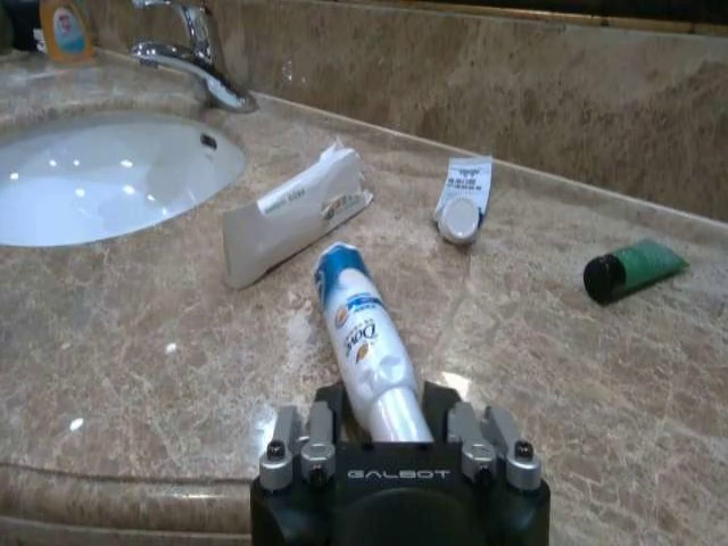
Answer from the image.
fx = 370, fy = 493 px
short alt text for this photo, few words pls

Gripper over toiletries on a bathroom counter

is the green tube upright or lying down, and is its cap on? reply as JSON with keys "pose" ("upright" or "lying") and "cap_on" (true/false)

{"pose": "lying", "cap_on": true}

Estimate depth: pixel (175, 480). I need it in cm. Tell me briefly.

Around 19.1 centimetres.

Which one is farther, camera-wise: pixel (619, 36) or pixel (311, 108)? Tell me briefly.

Pixel (311, 108) is the more distant one.

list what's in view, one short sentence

There's a sink with a chrome faucet, a white Dove tube, a white soft packet, a small white tube, a green tube with a black cap, an orange bottle and a black gripper.

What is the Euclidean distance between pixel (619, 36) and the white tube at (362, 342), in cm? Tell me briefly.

Around 36.2 centimetres.

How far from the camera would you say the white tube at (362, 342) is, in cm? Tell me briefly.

I'd say 20.9 centimetres.

